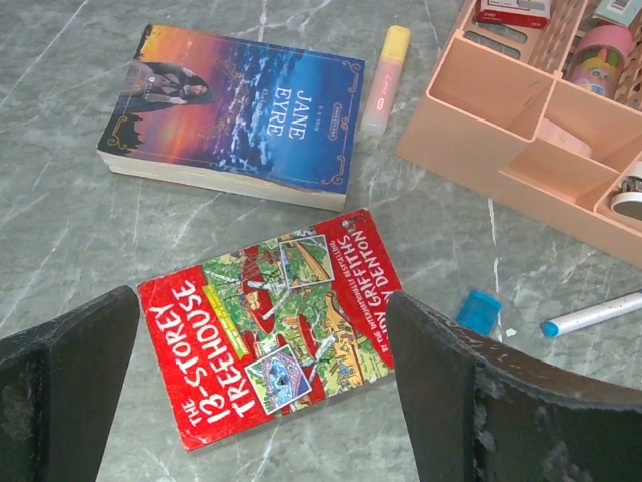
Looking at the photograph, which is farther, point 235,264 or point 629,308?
point 629,308

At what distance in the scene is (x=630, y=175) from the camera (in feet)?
1.228

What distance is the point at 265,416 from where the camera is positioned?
1.031ft

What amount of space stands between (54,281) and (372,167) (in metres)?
0.294

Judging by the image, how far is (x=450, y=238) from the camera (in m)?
0.391

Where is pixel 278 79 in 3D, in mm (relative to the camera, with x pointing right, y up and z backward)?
(-39, 145, -390)

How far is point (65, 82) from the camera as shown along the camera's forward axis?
39.5 cm

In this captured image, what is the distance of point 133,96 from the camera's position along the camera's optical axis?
36.5 cm

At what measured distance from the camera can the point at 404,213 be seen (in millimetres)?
393

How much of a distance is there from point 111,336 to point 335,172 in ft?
0.872

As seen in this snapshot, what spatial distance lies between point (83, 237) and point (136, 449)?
178 millimetres

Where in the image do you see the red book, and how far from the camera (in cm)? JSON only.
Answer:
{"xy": [276, 321], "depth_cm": 33.3}

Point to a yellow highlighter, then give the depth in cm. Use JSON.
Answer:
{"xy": [386, 65], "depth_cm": 42.0}

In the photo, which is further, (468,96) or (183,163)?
(468,96)

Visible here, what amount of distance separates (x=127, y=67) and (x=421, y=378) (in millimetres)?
418

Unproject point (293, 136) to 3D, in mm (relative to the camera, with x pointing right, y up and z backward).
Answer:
(-24, 90, -371)

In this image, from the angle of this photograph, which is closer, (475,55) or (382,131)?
(475,55)

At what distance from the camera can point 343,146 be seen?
373 millimetres

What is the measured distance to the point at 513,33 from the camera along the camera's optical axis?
463 mm
